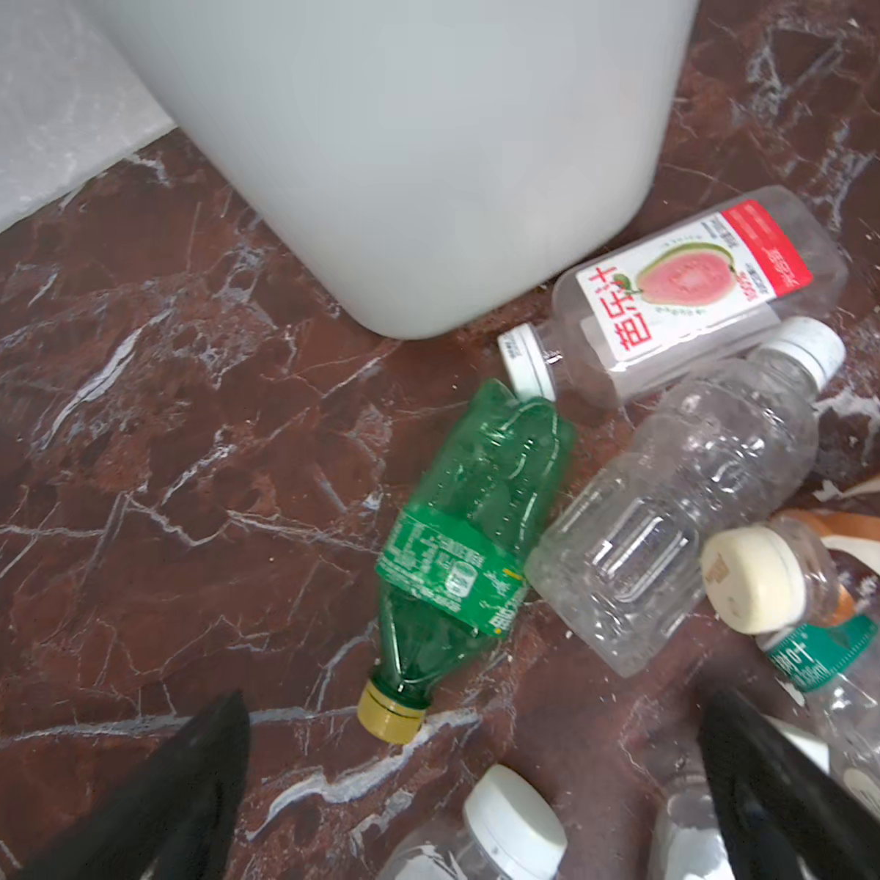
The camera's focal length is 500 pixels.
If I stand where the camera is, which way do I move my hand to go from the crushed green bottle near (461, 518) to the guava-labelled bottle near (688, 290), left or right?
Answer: right
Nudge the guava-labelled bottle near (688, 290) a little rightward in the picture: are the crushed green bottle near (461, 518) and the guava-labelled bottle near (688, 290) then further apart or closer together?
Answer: further apart
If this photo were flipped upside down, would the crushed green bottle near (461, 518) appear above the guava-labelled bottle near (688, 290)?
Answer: yes
